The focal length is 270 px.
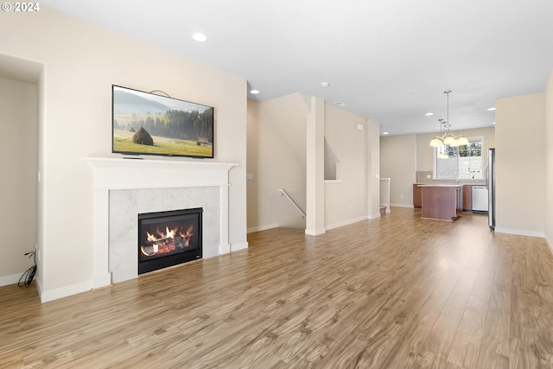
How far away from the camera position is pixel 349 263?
373 cm

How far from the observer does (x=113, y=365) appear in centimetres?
169

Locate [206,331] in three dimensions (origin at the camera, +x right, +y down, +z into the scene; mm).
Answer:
(-529, 1117, 2066)

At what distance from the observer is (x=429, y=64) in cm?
388

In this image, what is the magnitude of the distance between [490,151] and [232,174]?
227 inches

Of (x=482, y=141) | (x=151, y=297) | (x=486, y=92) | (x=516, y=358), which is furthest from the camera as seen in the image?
(x=482, y=141)

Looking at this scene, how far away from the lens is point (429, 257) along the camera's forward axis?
156 inches

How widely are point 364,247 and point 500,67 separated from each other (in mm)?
3376

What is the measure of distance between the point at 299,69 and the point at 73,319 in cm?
395

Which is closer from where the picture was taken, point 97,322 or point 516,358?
point 516,358

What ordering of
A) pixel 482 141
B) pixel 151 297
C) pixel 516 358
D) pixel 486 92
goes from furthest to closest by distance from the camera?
pixel 482 141
pixel 486 92
pixel 151 297
pixel 516 358

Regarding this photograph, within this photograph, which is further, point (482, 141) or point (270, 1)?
point (482, 141)

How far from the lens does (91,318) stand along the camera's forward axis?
2.28m

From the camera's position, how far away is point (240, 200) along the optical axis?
4.40 metres

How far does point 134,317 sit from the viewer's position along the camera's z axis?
2283 millimetres

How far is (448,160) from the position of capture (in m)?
9.90

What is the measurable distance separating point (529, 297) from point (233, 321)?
9.23ft

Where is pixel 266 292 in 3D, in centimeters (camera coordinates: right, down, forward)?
(-10, 110, 277)

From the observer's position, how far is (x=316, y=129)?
18.2ft

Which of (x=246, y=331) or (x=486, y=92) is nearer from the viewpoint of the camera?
(x=246, y=331)

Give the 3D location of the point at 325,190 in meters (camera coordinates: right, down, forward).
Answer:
(1.09, 0.13, 6.06)

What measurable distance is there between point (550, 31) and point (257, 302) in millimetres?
4258

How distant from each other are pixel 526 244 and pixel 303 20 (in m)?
5.24
